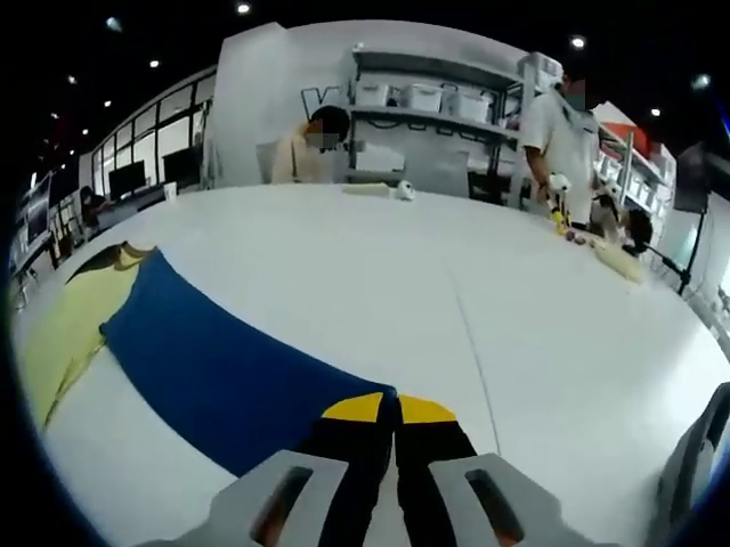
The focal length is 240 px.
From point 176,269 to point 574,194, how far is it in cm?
130.6

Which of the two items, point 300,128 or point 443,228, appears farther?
point 300,128

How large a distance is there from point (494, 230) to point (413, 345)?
446mm

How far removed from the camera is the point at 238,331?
0.172m

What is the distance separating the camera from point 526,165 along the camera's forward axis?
163.4 cm

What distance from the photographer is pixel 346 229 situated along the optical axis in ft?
1.385

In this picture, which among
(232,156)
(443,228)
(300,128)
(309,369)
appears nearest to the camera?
(309,369)

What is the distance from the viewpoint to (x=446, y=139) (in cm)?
210.6

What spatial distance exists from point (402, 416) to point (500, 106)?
2903 mm

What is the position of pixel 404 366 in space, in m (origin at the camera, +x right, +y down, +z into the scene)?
(0.018, 0.061, 0.175)

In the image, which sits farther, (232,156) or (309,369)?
(232,156)

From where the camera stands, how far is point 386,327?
21.2 centimetres

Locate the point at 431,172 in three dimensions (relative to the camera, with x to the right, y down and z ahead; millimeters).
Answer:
(322, -710, 1373)

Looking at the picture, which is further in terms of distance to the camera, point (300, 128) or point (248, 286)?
point (300, 128)

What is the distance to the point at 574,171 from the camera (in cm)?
70.1

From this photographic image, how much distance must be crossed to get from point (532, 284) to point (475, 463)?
0.325 meters

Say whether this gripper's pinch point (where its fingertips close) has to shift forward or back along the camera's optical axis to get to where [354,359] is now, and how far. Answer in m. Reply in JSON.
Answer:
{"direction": "forward", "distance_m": 0.049}

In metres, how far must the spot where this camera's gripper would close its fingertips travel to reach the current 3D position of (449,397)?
0.050

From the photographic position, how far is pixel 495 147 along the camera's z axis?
204.6cm

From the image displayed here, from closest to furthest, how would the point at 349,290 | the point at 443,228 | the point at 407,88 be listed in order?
the point at 349,290 → the point at 443,228 → the point at 407,88

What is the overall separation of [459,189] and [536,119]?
2.486 ft

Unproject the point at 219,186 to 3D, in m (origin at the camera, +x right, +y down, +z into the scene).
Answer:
(-1.818, -1.130, 2.123)

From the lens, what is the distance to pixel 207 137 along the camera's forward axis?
168.8 centimetres

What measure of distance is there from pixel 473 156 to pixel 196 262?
8.605 ft

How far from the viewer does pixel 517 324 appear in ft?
0.742

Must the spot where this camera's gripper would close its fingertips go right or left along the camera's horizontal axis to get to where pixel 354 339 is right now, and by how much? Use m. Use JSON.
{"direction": "left", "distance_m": 0.033}

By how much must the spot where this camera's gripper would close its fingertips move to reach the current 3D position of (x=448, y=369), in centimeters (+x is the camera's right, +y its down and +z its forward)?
(4.2, 0.9, 4.6)
